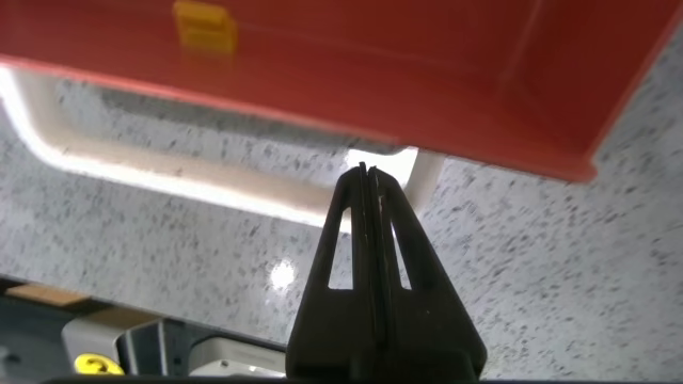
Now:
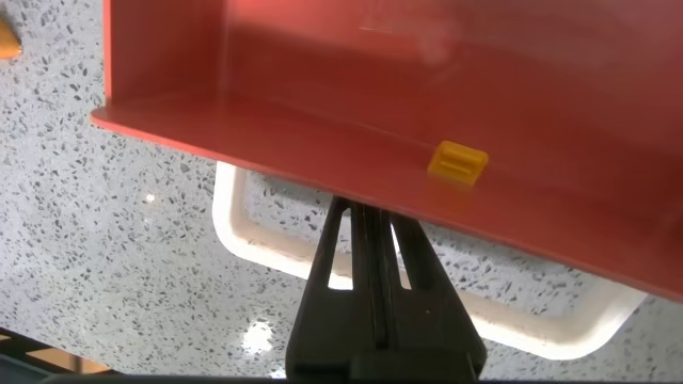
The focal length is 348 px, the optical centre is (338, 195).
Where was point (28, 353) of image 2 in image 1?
[5, 290]
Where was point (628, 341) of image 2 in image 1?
[543, 182]
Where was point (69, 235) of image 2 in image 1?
out of view
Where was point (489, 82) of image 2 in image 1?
out of view
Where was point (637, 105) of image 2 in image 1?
out of view
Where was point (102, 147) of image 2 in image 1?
out of view
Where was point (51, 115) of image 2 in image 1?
out of view
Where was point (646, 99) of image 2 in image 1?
out of view
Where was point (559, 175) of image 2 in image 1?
out of view
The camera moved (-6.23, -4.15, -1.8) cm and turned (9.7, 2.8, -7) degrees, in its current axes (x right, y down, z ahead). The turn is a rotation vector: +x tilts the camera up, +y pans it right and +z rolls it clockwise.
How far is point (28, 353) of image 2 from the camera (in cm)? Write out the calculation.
In image 1: (5, 290)
Lens distortion: small
With the camera's turn undone = (5, 290) rotated by (-9.7, -2.8, 7) degrees = (-63, 316)
Disparity in x = -63 - 28 = -91 px
Pixels from centre = -63 - 338 = -401 px
Depth = (focal length · move right - pixels from centre · move ahead) / disparity = (348 · (-6.23) - (-401) · (-1.8)) / (-91) = (-2168.04 - 721.8) / (-91) = -2889.84 / (-91) = 31.8 cm
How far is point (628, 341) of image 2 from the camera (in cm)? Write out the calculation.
In image 1: (543, 182)
Lens distortion: small
With the camera's turn undone = (543, 182) rotated by (-9.7, -2.8, 7) degrees = (520, 264)
Disparity in x = 520 - 628 = -108 px
Pixels from centre = 520 - 338 = 182 px
Depth = (focal length · move right - pixels from centre · move ahead) / disparity = (348 · (-6.23) - 182 · (-1.8)) / (-108) = (-2168.04 - (-327.6)) / (-108) = -1840.44 / (-108) = 17.0 cm
